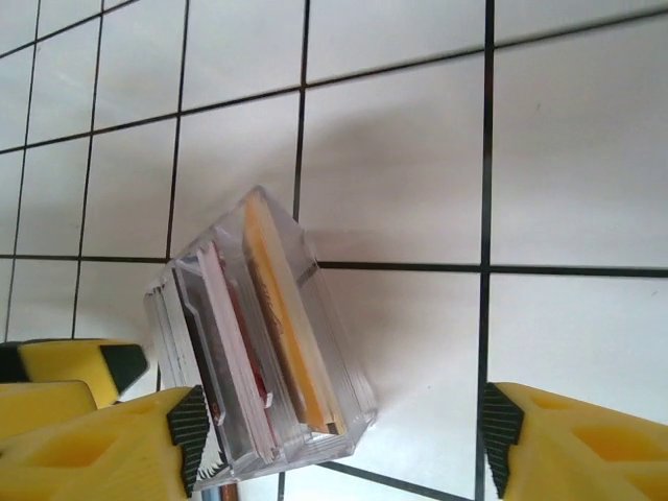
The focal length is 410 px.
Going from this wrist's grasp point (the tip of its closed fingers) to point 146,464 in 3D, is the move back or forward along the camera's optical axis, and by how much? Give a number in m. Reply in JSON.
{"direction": "back", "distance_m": 0.023}

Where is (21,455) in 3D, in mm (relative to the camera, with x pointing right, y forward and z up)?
(-49, 64, -31)

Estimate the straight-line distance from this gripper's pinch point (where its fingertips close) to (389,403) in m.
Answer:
0.110

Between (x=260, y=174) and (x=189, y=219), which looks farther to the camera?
(x=189, y=219)

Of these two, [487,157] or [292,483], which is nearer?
[487,157]

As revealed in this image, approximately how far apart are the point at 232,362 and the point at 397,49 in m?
0.169

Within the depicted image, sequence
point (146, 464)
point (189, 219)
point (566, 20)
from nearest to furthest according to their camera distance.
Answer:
point (146, 464) < point (566, 20) < point (189, 219)

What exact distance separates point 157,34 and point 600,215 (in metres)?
0.307

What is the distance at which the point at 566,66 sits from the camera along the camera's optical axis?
0.560 ft

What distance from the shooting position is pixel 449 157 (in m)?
0.191

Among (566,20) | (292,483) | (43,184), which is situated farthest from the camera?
(43,184)

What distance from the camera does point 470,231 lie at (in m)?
0.183

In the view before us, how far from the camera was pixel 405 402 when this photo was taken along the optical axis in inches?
7.51

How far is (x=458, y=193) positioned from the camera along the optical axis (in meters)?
0.187

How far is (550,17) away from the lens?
0.175 metres

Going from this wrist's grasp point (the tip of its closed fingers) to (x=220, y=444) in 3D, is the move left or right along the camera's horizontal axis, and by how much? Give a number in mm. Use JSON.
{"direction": "left", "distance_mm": 47}

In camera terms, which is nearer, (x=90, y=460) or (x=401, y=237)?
(x=90, y=460)

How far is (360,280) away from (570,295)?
0.092 m

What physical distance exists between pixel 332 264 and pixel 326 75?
10.4 cm

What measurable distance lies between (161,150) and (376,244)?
6.93 inches

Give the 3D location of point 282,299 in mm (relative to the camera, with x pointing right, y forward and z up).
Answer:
(-18, 149, -16)

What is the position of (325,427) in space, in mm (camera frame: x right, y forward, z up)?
(-3, 139, -58)

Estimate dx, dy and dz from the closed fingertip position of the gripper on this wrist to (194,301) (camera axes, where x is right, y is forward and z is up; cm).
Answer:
(-6.2, 8.6, 1.4)

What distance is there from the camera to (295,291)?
0.146 metres

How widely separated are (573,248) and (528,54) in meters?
0.087

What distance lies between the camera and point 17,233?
1.209 ft

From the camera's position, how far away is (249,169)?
0.807ft
